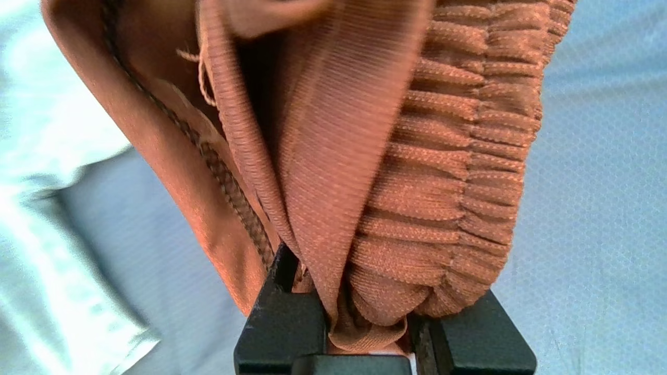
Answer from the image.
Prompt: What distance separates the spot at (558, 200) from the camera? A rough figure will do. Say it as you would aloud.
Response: Two hundred sixty-nine millimetres.

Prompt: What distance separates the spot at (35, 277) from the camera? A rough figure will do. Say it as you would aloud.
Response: Three hundred fifteen millimetres.

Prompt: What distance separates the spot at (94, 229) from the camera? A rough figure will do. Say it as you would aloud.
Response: Three hundred nineteen millimetres.

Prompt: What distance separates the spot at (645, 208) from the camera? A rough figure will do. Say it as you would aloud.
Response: Two hundred sixty-two millimetres.

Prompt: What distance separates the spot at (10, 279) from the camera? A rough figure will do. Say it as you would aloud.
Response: Three hundred nineteen millimetres.

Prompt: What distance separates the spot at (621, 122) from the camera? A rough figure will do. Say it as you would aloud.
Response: Two hundred fifty-five millimetres.

